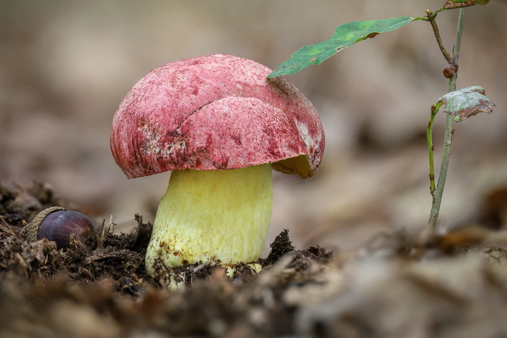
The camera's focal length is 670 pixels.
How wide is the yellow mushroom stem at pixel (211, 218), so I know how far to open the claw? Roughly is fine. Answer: Approx. 4 cm.
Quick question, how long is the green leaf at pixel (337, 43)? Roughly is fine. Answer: Approx. 5 cm.
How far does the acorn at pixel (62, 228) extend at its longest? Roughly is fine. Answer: Approx. 3 cm.
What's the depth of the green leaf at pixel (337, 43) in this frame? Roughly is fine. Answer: Approx. 22 cm.
